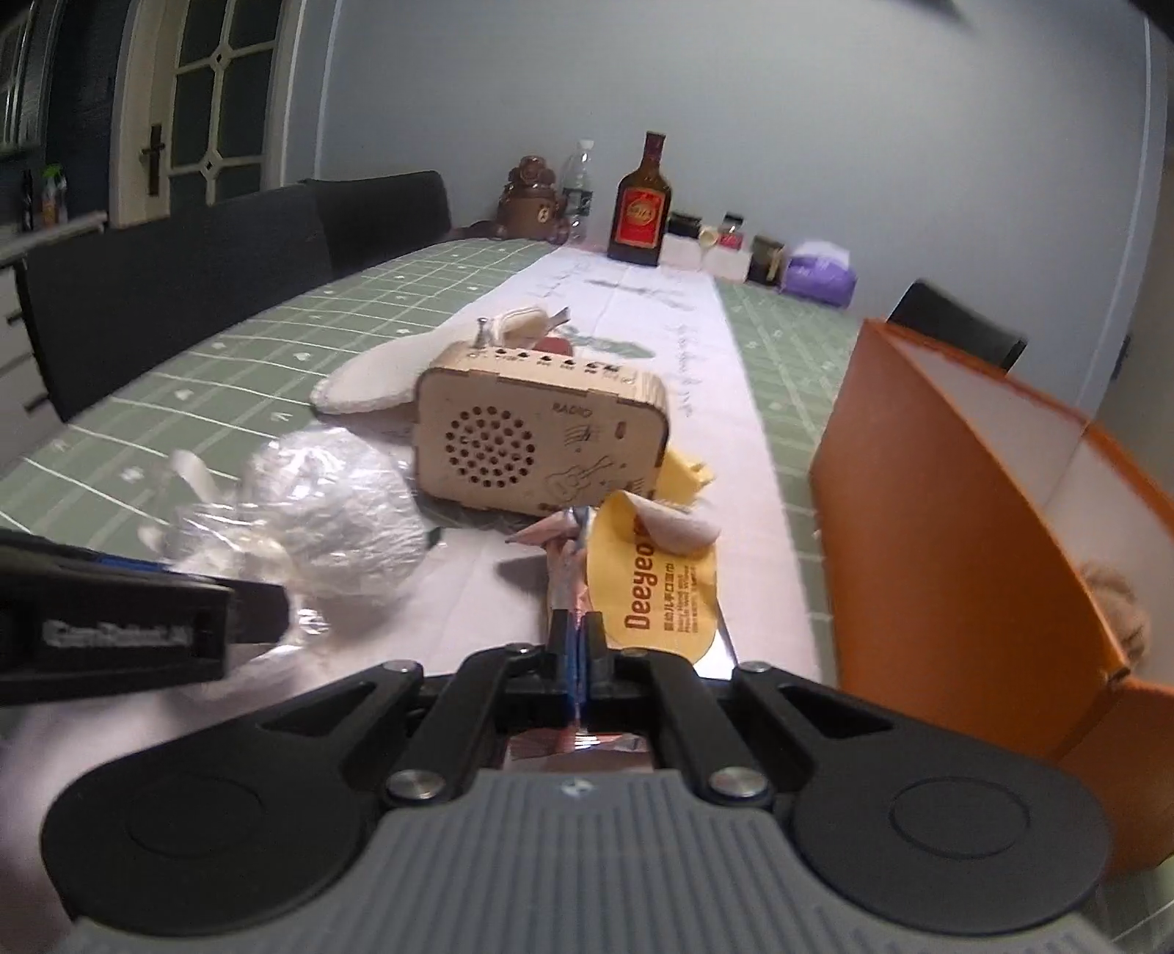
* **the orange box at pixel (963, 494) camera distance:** 150 mm
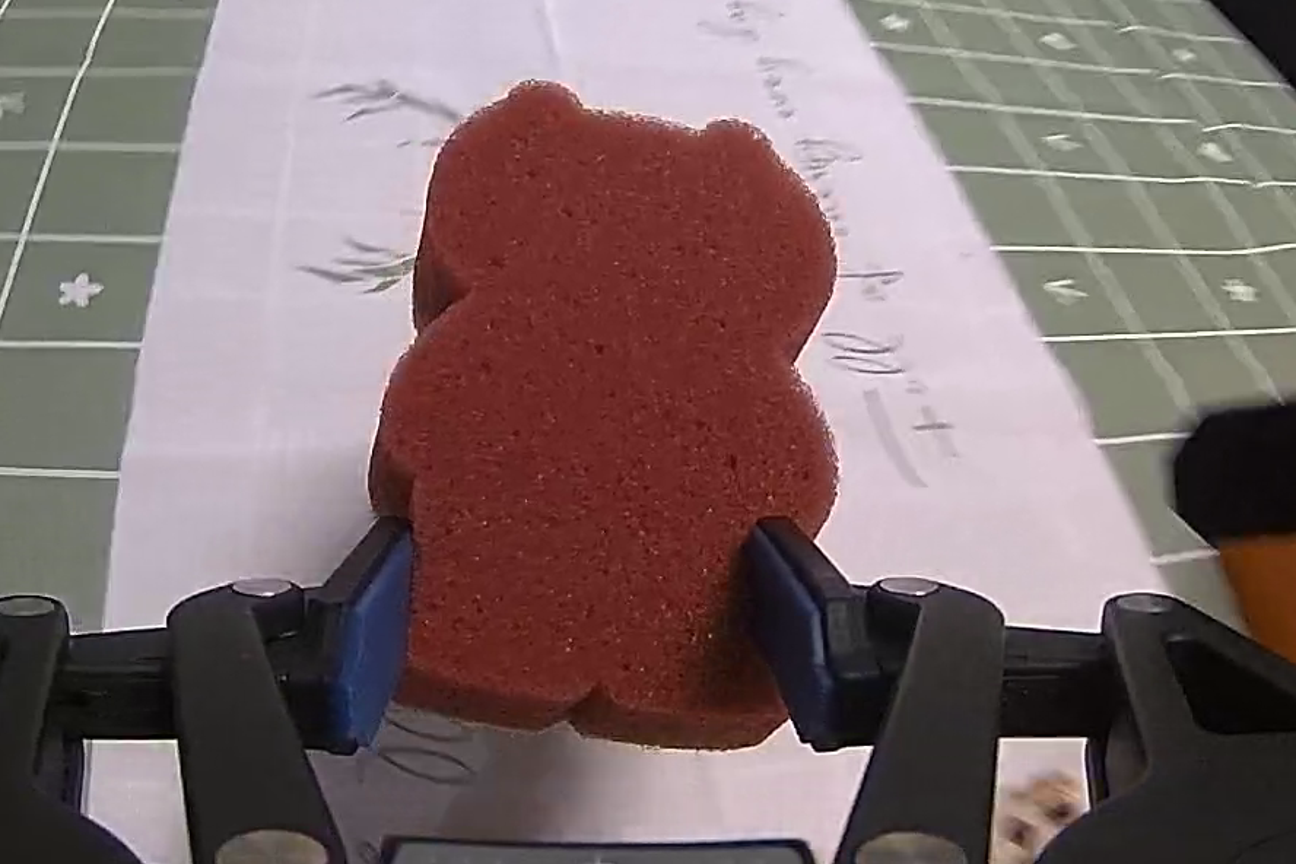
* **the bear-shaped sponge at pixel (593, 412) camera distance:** 158 mm
